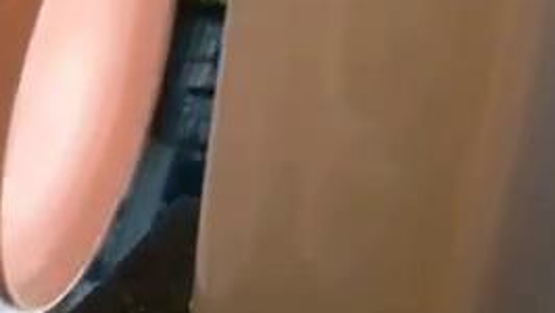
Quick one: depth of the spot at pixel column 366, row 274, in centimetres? 5.5 cm
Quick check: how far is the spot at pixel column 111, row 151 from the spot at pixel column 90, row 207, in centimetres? 3.1 cm
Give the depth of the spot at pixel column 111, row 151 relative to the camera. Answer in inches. 13.2 in
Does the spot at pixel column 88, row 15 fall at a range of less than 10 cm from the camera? No
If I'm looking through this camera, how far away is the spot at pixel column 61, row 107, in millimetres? 284 mm
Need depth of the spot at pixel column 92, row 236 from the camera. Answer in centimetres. 31.5 cm
